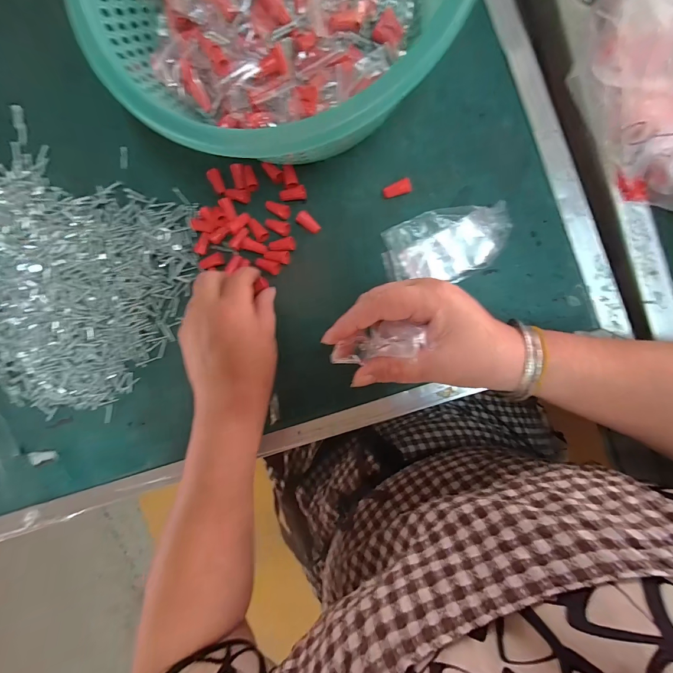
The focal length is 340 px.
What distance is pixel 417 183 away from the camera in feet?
0.99

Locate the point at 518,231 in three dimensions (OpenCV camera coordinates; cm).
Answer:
(15.8, -9.2, 29.2)

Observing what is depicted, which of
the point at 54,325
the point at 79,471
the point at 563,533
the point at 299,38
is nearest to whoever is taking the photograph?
the point at 563,533

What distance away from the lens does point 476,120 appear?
0.30m

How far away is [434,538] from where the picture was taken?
0.21 m

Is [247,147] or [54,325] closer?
[247,147]

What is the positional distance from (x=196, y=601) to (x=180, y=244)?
1.000 feet

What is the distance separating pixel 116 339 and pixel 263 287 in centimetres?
16.5

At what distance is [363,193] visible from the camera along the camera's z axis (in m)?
0.31

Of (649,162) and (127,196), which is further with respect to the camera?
(127,196)

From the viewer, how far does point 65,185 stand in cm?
35.2

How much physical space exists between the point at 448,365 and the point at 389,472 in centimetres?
18.7

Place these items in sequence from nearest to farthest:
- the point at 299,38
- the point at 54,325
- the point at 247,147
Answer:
the point at 247,147 → the point at 299,38 → the point at 54,325

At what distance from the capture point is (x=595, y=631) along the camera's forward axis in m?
0.14

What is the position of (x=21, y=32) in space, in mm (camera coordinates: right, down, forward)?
(-334, -323, 356)

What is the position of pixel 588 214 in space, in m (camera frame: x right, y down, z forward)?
(0.212, -0.102, 0.282)

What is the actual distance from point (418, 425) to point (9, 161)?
0.53 m

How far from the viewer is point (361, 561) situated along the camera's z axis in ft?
0.86

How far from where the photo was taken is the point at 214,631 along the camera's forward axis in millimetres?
262

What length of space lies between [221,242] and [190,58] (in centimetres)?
14.9

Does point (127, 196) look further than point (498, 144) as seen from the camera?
Yes

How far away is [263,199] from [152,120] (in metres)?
0.11

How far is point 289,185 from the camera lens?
0.31 metres
